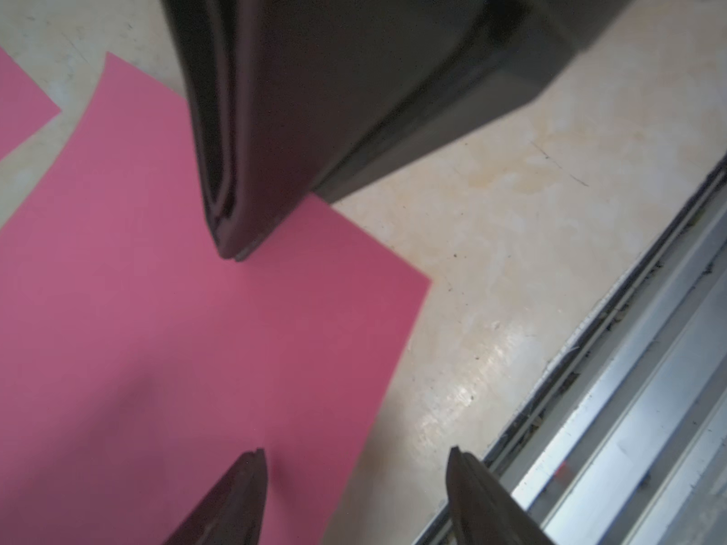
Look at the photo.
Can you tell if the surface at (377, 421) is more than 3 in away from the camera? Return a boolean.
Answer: true
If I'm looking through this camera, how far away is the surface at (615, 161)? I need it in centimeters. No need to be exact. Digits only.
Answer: 17
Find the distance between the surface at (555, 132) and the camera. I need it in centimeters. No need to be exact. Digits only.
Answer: 17
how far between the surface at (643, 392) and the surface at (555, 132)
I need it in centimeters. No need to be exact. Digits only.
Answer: 13
